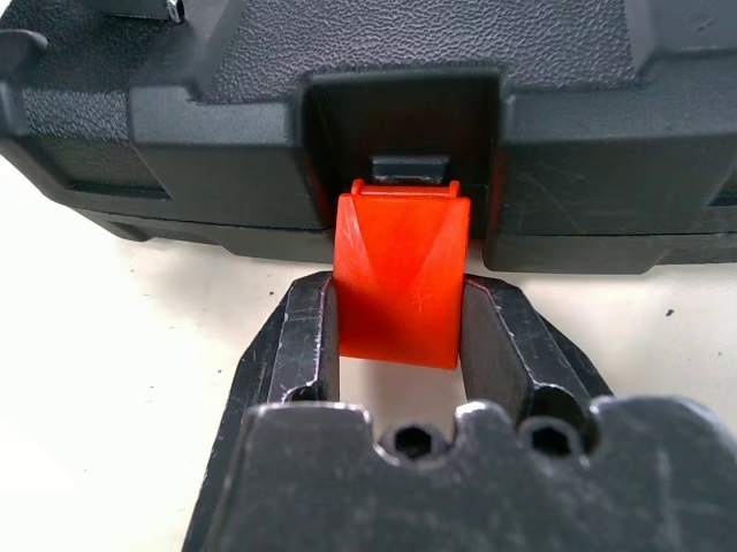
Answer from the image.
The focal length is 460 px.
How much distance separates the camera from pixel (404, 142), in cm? The depth is 8.9 centimetres.
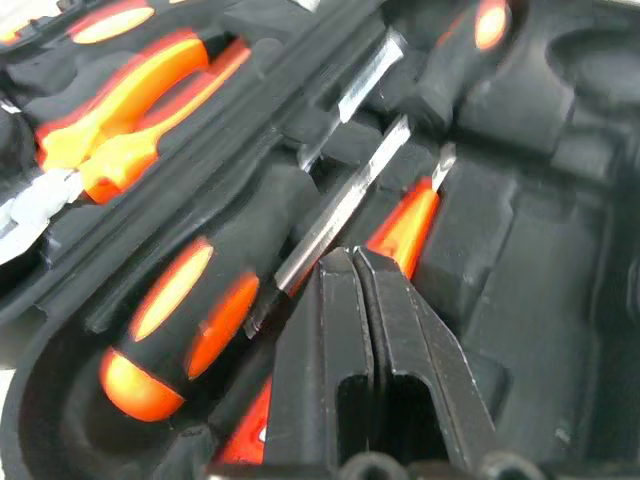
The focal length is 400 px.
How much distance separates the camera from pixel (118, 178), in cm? The depth is 12.5 centimetres.
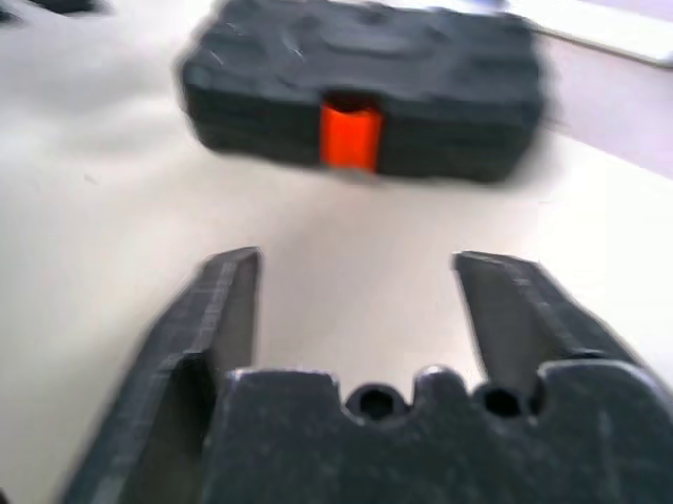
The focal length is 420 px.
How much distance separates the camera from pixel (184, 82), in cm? The depth is 25.0 centimetres.
